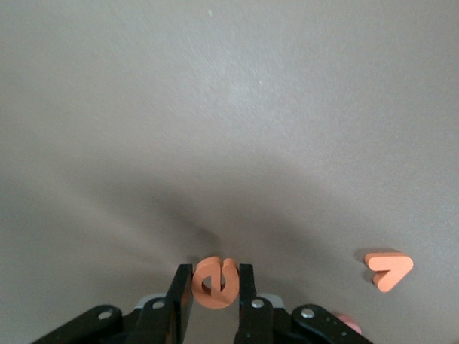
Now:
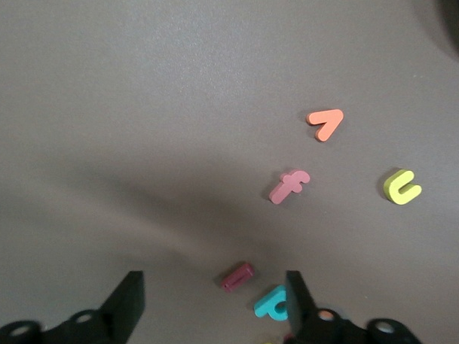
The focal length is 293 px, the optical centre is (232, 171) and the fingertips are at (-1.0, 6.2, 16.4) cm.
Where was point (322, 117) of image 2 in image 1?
[385, 264]
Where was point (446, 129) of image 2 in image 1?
out of view
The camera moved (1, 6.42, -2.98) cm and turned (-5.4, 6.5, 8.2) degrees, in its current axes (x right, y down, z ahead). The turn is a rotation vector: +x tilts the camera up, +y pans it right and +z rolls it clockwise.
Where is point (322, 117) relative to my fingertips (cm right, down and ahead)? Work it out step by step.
Same point in image 1: (385, 264)
Lens distortion: small
Without the rotation = (385, 264) rotated by (5.4, -6.5, -8.2) degrees = (351, 212)
Disparity in y = 212 - 117 = 95 px
Pixels from centre = 212 - 171 = 41 px
Depth = (focal length * move down - pixels from centre * move ahead) / disparity = (293 * 6.42 - 41 * (-2.98)) / 95 = (1881.06 - (-122.18)) / 95 = 2003.24 / 95 = 21.1 cm
Right of the camera = (x - centre x) * depth / focal length = (322 - 232) * 21.1 / 293 = 6.5 cm
Down from the camera = (y - centre y) * depth / focal length = (117 - 171) * 21.1 / 293 = -3.9 cm
From the fingertips = (right, down, depth) - fingertips = (6.5, -3.9, 21.1) - (-1.0, 6.2, 16.4) = (7.5, -10.1, 4.7) cm
Between the fingers? no
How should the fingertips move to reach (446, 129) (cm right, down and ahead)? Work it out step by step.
Same point in image 1: out of view, so can't triangulate
Estimated depth ≈ 22.8 cm
Right of the camera ≈ 16.8 cm
Down from the camera ≈ -3.3 cm
From the fingertips = (right, down, depth) - fingertips = (16.8, -3.3, 22.8) - (-1.0, 6.2, 16.4) = (17.8, -9.5, 6.4) cm
Between the fingers? no
